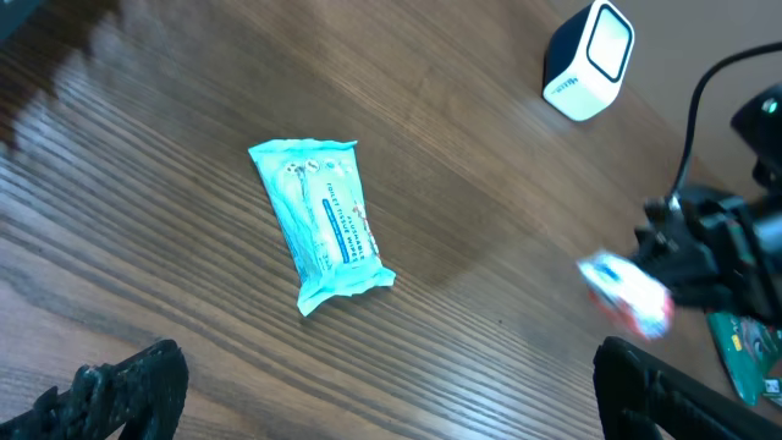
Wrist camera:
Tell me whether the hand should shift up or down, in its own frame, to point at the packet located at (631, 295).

Down.

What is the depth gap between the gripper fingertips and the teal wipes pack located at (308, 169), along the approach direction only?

20.1 cm.

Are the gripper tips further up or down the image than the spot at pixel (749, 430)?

Up.

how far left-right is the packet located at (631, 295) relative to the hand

Right by 16.0 cm.

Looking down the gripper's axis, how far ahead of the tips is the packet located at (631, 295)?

14.4 cm.

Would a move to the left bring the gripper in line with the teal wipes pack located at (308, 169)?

Yes.

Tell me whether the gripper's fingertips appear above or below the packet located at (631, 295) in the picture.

Below.

